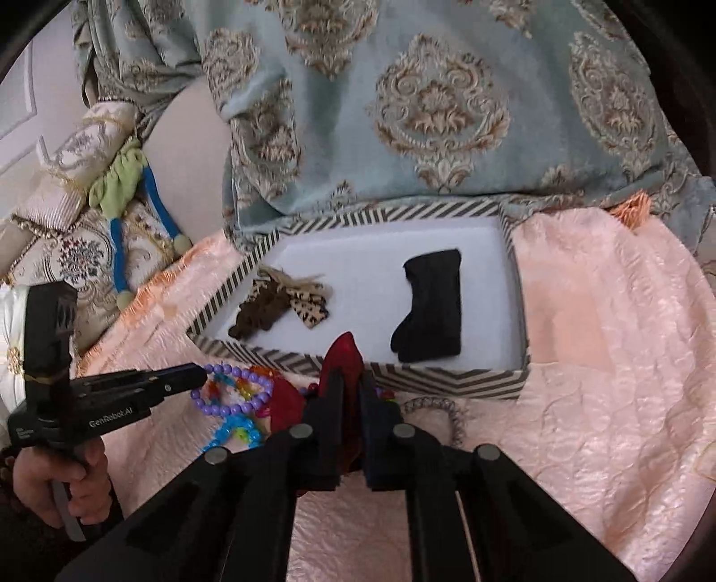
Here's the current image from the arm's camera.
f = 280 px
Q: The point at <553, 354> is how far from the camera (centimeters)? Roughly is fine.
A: about 15 cm
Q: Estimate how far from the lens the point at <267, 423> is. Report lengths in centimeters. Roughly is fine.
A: about 19 cm
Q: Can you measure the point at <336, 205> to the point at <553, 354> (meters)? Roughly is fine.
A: about 0.37 m
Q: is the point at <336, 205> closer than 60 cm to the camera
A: yes
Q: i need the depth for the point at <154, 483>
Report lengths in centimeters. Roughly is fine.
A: about 16 cm
